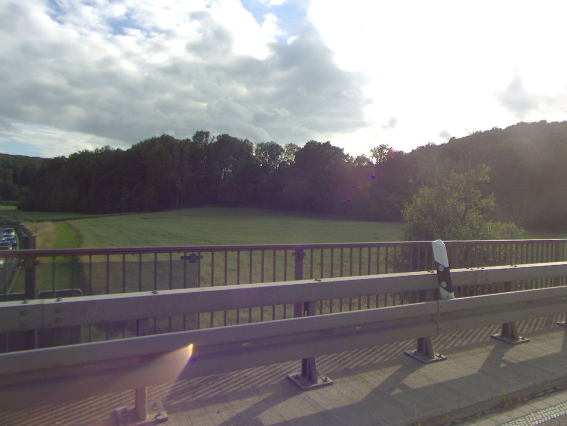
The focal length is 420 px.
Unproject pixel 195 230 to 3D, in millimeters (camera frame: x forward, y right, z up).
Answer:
(78019, -15707, -3112)

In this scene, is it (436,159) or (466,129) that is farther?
(436,159)

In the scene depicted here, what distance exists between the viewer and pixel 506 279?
463 cm

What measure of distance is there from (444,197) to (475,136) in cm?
387

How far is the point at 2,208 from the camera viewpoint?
146 ft

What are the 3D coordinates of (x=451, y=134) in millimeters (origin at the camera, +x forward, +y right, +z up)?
(15412, 6323, 2842)

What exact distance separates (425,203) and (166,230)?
70.1 m

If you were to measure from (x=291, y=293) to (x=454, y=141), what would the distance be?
61.3ft

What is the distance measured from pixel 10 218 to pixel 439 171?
4390 cm

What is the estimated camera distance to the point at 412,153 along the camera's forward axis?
15502mm

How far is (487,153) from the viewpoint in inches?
575

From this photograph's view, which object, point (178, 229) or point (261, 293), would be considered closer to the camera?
point (261, 293)

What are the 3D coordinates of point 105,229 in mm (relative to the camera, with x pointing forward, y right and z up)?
(81773, -32937, -2929)

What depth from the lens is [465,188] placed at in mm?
15722

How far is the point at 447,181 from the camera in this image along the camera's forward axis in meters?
16.8

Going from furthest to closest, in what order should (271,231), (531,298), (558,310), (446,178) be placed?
(271,231) > (446,178) > (558,310) > (531,298)

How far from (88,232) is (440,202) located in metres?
73.2

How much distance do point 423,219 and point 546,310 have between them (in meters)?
11.3

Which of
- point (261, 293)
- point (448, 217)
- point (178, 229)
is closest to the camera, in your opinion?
point (448, 217)

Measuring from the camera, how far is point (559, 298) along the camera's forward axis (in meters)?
4.70

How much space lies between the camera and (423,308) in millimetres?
16526

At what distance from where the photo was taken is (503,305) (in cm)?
420

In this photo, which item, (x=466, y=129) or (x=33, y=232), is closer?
(x=466, y=129)
